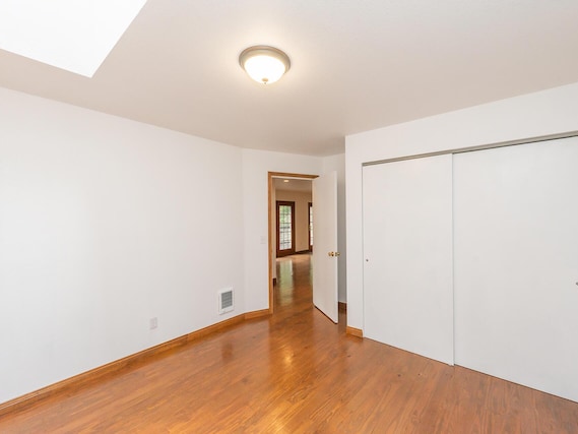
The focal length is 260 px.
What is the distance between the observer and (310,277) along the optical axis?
5.88 m

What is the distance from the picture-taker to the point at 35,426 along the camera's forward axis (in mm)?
1838

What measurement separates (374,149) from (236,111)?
1.51 meters

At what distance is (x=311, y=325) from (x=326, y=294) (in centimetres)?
49

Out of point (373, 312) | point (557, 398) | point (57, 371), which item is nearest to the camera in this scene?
point (557, 398)

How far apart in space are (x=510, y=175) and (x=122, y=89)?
3130 millimetres

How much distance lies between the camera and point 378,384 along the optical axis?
212cm

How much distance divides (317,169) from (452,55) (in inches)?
108

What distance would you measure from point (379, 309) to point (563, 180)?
1944 mm

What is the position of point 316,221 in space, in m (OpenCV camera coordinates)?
(0.43, 0.06, 3.93)

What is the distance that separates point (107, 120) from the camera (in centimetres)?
248

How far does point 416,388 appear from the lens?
6.75 ft

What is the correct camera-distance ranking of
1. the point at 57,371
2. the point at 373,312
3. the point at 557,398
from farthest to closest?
the point at 373,312 → the point at 57,371 → the point at 557,398

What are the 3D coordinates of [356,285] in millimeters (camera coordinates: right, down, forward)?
(798, 802, 3039)

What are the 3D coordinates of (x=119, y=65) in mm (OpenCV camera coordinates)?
(-1044, -937, 1669)

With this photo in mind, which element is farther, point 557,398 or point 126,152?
point 126,152

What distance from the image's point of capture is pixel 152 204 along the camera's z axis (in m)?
2.80

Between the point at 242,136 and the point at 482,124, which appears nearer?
the point at 482,124

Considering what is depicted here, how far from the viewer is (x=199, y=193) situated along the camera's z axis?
3.19m

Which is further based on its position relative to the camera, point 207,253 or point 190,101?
point 207,253

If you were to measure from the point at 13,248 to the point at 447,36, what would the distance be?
10.4ft

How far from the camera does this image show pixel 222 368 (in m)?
2.44

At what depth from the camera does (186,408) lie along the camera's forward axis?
194 centimetres
